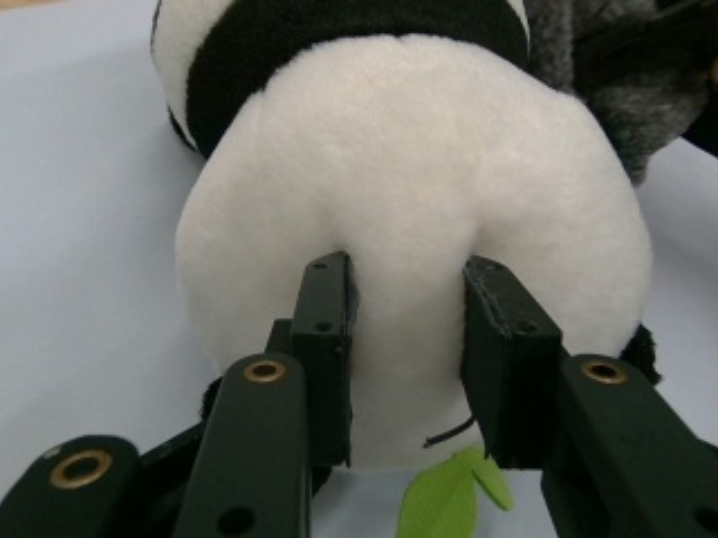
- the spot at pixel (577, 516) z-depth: 64 millimeters.
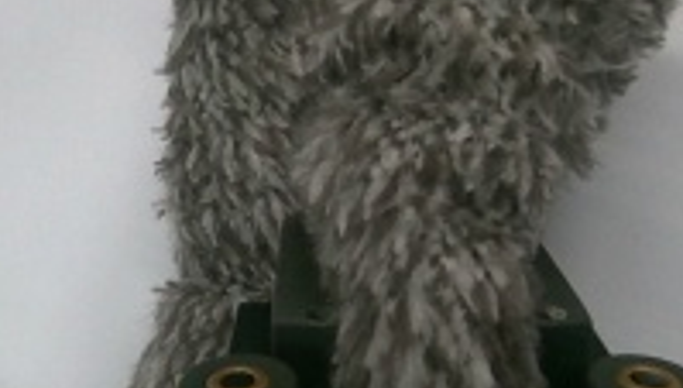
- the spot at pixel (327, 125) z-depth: 89 millimeters.
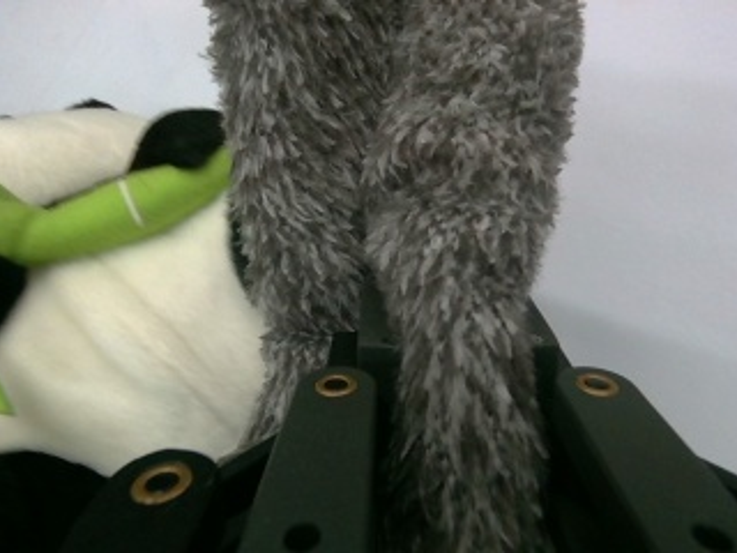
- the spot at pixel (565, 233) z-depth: 203 millimeters.
